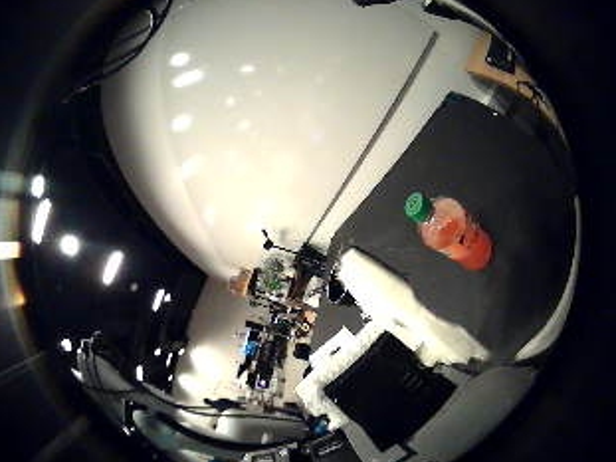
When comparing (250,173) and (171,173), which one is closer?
(250,173)

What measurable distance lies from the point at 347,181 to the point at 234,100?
0.740 m

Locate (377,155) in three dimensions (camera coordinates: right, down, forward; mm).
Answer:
(331, -356, 636)

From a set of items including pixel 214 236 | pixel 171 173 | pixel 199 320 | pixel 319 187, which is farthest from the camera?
pixel 199 320

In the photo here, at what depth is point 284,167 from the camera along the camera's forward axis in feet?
2.722

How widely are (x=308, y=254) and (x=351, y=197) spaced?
77.9 centimetres

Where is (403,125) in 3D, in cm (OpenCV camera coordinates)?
(40.3, -43.8, 48.5)

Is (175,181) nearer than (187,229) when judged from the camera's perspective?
Yes

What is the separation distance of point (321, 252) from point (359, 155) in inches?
41.79

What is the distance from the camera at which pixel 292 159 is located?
776 mm

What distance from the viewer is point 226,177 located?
994mm

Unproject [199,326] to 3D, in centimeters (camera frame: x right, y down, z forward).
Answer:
(-451.0, 401.8, 474.9)

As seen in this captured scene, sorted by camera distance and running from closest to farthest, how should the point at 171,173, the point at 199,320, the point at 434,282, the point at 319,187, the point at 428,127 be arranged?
the point at 434,282, the point at 428,127, the point at 319,187, the point at 171,173, the point at 199,320

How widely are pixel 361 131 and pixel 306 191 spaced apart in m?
0.482

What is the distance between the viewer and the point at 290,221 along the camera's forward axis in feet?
4.056

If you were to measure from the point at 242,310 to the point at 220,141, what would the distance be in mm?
6587

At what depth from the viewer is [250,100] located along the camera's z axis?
53.1 centimetres

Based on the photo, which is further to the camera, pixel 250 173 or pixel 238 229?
pixel 238 229

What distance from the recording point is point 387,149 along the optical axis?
597 mm

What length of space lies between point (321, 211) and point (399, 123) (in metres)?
0.705

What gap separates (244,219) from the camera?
1395 millimetres

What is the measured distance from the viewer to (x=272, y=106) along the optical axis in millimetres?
549

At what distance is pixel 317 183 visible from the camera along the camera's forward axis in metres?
0.866
